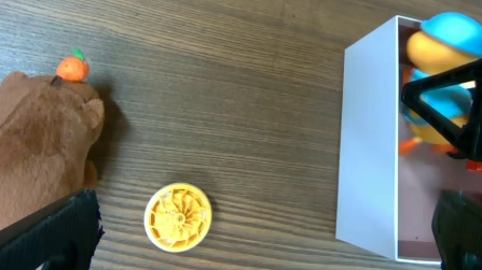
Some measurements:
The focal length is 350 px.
If the yellow disc drifted to the right in the image and the brown plush bear didn't move, would the two get closer horizontally?
1) no
2) yes
1
If this photo is mirrored horizontally, which side of the brown plush bear will the yellow disc be on, left or right?
1) left
2) right
1
